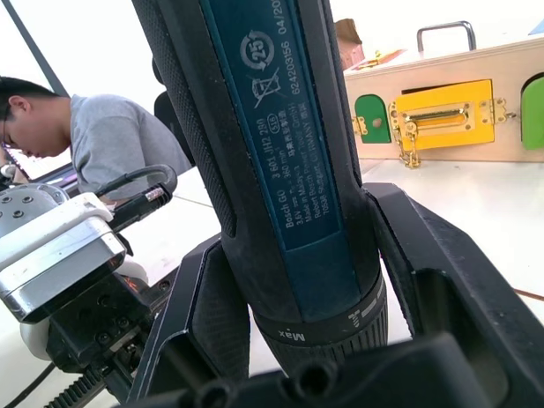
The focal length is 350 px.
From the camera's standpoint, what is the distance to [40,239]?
0.415 feet

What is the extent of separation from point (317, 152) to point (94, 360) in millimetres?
122

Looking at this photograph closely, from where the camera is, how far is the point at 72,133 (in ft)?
3.154

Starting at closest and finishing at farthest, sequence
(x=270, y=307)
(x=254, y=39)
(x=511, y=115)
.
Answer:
1. (x=254, y=39)
2. (x=270, y=307)
3. (x=511, y=115)

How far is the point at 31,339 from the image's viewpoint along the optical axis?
5.85 inches

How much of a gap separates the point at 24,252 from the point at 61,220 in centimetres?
1.6

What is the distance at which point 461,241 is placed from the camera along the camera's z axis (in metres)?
0.062

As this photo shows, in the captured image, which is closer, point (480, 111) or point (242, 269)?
point (242, 269)

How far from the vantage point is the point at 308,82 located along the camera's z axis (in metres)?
0.061

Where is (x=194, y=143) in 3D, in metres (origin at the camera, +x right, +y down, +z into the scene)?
(-0.015, -0.012, 0.065)

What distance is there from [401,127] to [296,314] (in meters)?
0.365

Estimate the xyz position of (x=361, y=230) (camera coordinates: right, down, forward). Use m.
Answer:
(0.020, 0.006, 0.076)

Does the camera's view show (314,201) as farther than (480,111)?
No

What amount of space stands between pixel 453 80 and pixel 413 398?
0.382m

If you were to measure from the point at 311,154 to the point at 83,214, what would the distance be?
108mm

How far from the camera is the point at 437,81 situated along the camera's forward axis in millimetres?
357

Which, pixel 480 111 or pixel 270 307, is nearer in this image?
pixel 270 307

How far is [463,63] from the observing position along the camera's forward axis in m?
0.337

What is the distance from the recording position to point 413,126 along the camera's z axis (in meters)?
0.382

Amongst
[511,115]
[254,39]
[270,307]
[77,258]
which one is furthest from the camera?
[511,115]

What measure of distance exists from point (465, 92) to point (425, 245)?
1.140 ft

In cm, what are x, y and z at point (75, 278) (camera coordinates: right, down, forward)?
(-7.3, 2.8, 12.7)

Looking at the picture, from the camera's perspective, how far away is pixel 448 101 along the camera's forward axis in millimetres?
353
